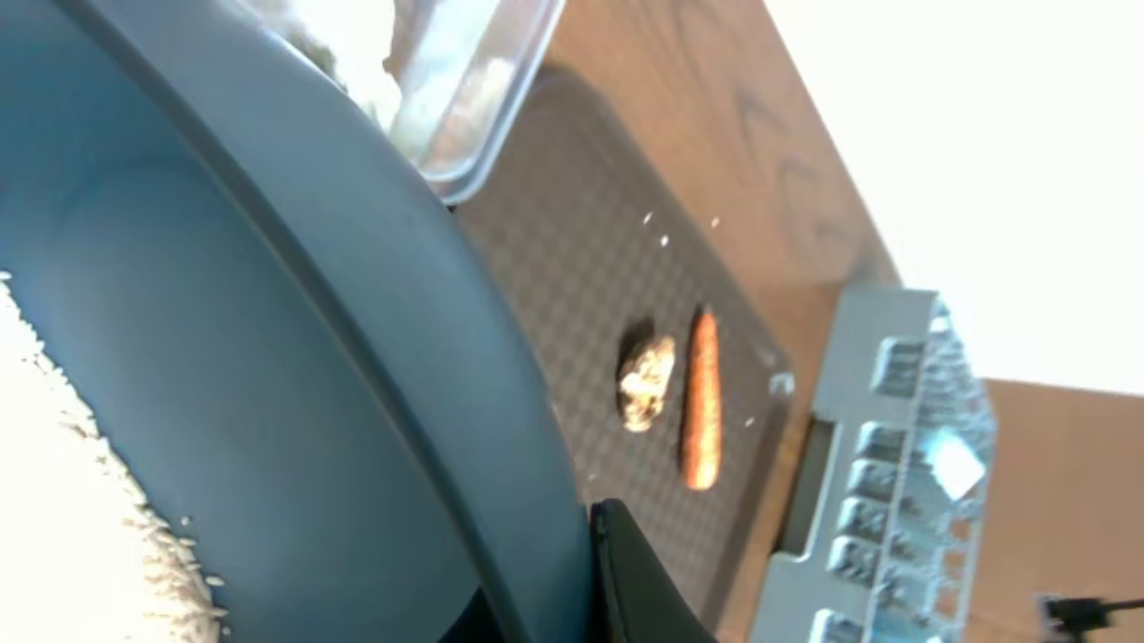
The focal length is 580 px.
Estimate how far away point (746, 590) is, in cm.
56.7
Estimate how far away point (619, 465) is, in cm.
40.3
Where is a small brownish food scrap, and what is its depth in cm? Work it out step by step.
Position in the image: (646, 372)
Opposite edges: (631, 431), (654, 339)
Apparent size = √((654 - 631)² + (431 - 339)²) = 95 px
Physical size ≈ 6.4 cm
Distance = focal length × physical size / apparent size = 580 × 6.4 / 95 = 39.1 cm
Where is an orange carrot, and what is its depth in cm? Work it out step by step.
Position in the image: (701, 454)
Opposite edges: (701, 315), (701, 488)
Apparent size = 488 - 315 = 173 px
Physical size ≈ 13.5 cm
Distance = focal length × physical size / apparent size = 580 × 13.5 / 173 = 45.3 cm
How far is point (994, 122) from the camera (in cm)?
53.0
